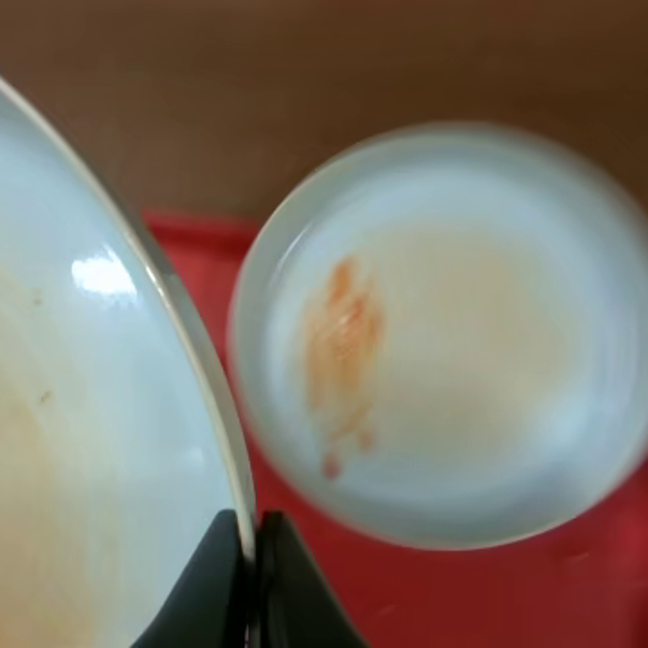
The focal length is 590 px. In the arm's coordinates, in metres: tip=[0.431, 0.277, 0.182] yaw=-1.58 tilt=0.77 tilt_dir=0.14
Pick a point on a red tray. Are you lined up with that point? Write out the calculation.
Red tray: pixel (594, 584)
Where the gripper would land, going straight down: (310, 527)
Error right in the picture: about 0.119 m
Error up in the picture: about -0.022 m
Picture right, in the arm's axes = (cos(yaw), sin(yaw)) = (cos(-1.58), sin(-1.58)) = (-0.009, -1.000)
Picture up, in the arm's axes = (-sin(yaw), cos(yaw)) = (1.000, -0.009)
Move = error right * picture right + error up * picture up = 0.119 * (-0.009, -1.000) + (-0.022) * (1.000, -0.009) = (-0.023, -0.119) m
Target = tip + move = (0.431, 0.277) + (-0.023, -0.119) = (0.408, 0.158) m
Length of the move = sqrt((-0.023)^2 + (-0.119)^2) = 0.121 m
Lined up (within 0.02 m)? 0.121 >= 0.02, so no
